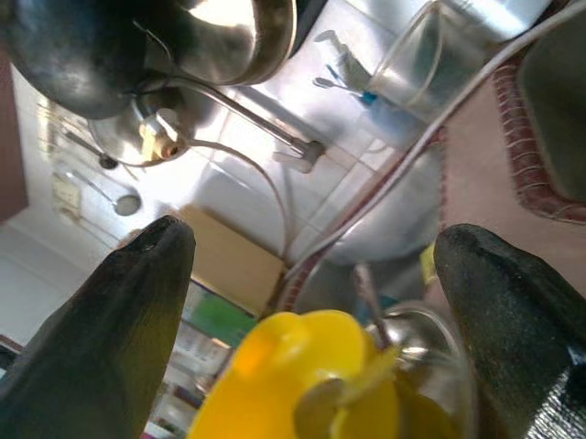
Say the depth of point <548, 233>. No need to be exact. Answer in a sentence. Point <548, 233> sits 7 in from the camera.
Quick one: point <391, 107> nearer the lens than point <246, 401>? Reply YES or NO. NO
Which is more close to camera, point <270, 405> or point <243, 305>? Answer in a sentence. Of point <270, 405> and point <243, 305>, the one in front from the camera's view is point <270, 405>.
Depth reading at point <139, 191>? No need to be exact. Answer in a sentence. The depth of point <139, 191> is 35 in.
